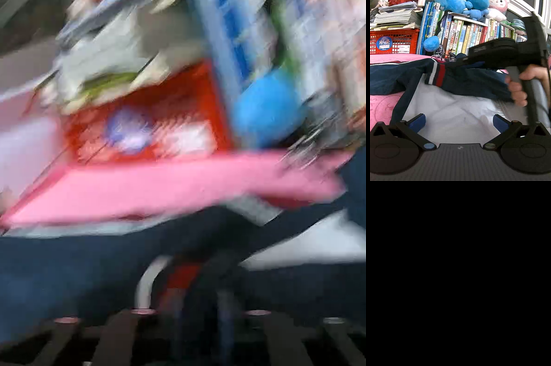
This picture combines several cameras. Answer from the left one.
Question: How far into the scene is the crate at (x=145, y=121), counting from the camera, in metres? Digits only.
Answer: 0.524

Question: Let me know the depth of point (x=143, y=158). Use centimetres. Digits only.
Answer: 56.4

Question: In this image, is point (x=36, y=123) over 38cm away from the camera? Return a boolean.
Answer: True

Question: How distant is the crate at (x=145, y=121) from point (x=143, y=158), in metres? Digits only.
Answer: 0.067

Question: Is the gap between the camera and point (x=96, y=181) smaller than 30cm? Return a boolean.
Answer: False

